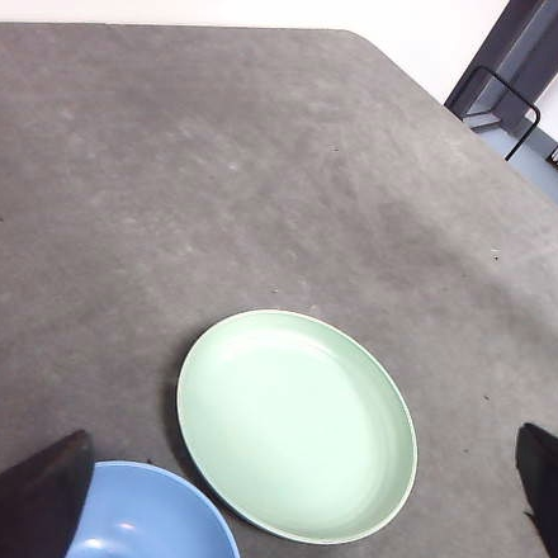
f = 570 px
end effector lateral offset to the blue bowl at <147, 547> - 3.9 inches to the left
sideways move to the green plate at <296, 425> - 0.4 inches to the left
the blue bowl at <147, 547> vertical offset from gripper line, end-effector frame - 7.5 inches down
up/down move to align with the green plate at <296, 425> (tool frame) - 7.1 inches down
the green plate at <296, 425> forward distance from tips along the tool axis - 11.6 inches
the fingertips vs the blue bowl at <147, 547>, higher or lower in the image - higher
